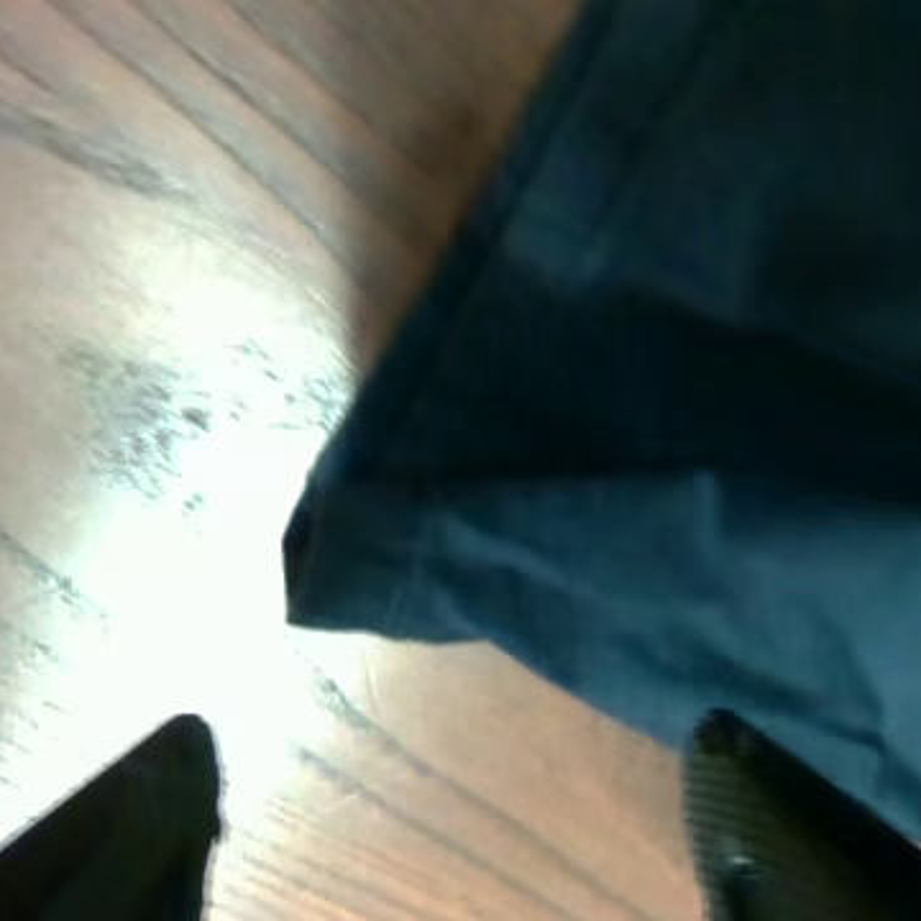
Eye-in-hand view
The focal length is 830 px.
Measured along the approach axis, the fingertips are short of the navy garment located at <796, 448> by 51 millimetres.
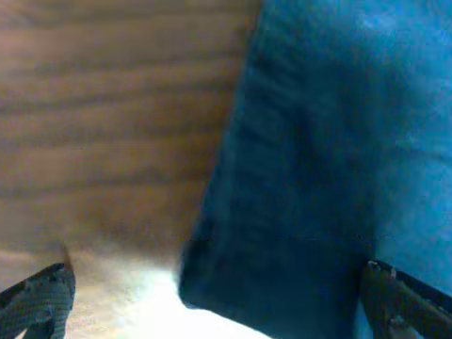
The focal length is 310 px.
Measured along the approach axis, the fingertips are short of the navy garment located at <366, 169> by 19 millimetres.
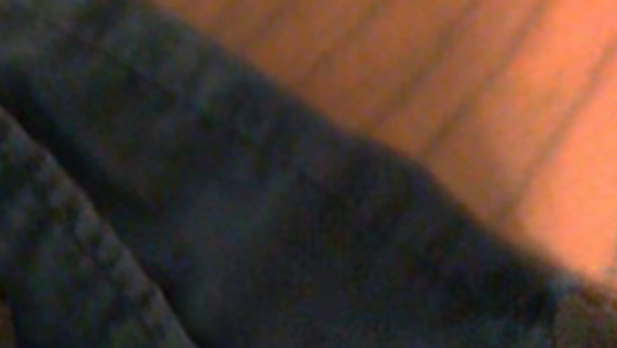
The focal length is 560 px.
Measured along the approach axis, the fingertips are short of the navy garment located at <5, 137> by 20 millimetres.
